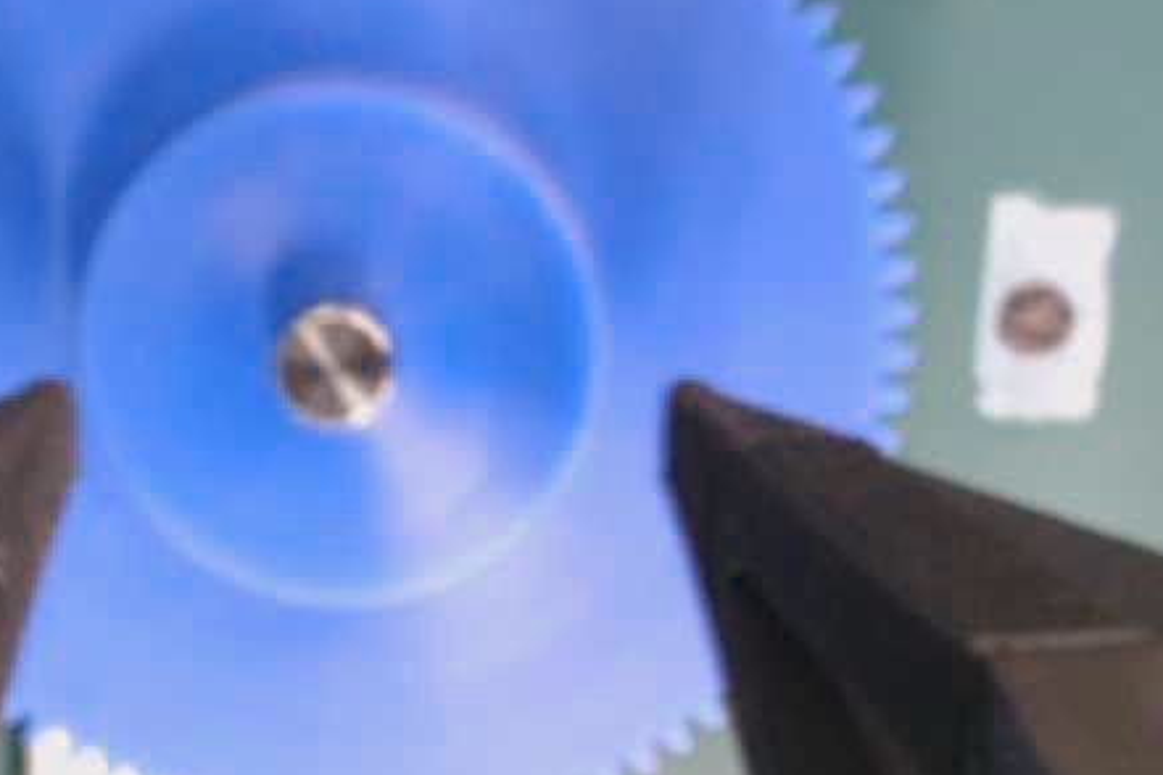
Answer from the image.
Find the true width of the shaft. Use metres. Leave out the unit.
0.011
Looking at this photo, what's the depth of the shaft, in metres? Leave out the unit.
0.159
